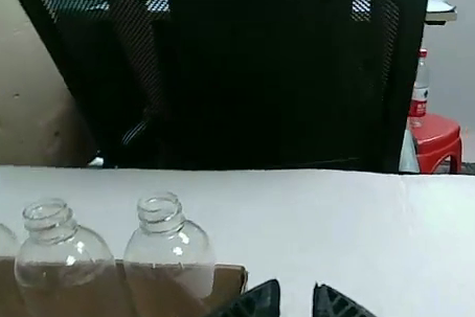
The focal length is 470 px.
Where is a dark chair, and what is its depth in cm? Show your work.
Position in the image: (224, 66)
Edge pixels: (60, 71), (415, 71)
Span in pixels = 415 − 60 = 355 px
Actual span ≈ 46.9 cm
Distance from the camera = focal length × actual span ÷ span in pixels = 470 × 46.9 ÷ 355 = 62.1 cm
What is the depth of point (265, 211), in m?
0.422
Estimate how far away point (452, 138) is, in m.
1.513
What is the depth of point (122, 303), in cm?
24.6
